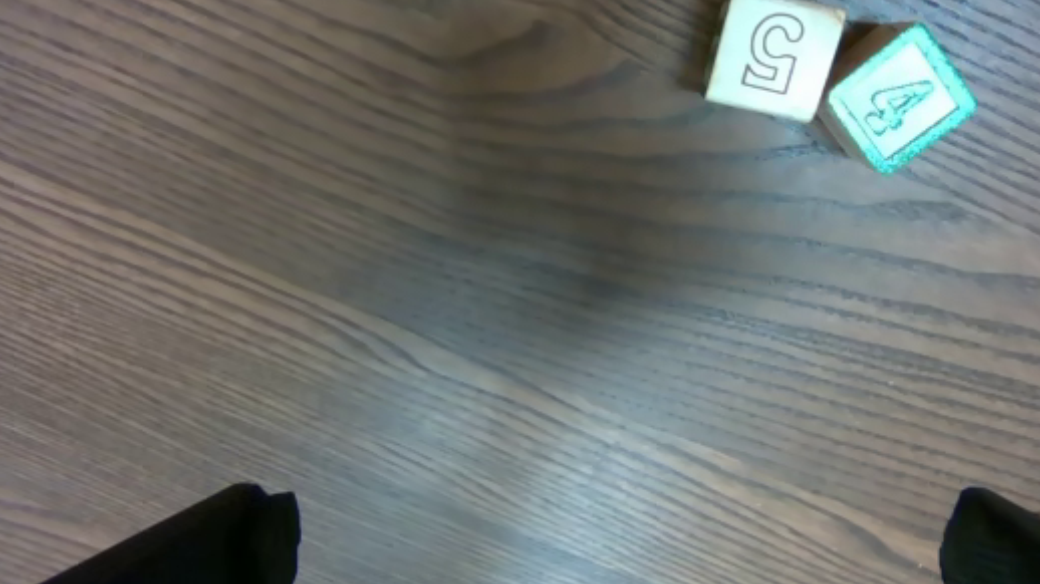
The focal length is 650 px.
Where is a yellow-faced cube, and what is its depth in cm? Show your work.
Position in the image: (782, 31)
Endpoints: (715, 42), (829, 66)
Apparent span = √((829 − 715)² + (66 − 42)²) = 116 px
True span ≈ 3.1 cm
Depth = focal length × true span / apparent span = 650 × 3.1 / 116 = 17.4 cm
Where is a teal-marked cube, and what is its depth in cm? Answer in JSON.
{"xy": [898, 101], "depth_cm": 17.4}
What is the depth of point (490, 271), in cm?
23.7
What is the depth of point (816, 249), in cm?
22.2
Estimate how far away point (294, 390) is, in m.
0.264
